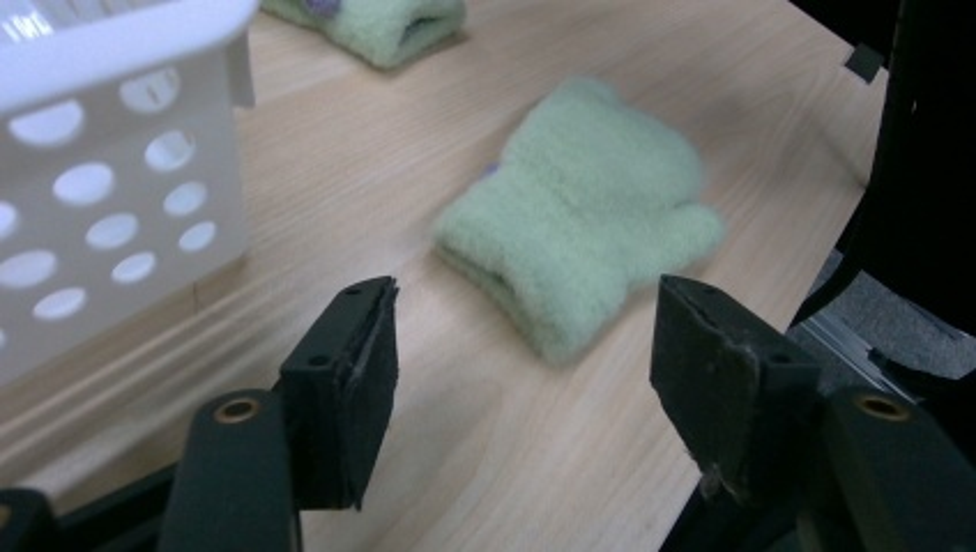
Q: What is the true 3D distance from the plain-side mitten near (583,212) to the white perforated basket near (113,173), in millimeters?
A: 127 mm
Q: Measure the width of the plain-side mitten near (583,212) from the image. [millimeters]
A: 70 mm
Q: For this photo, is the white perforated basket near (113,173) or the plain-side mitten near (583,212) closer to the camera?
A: the white perforated basket
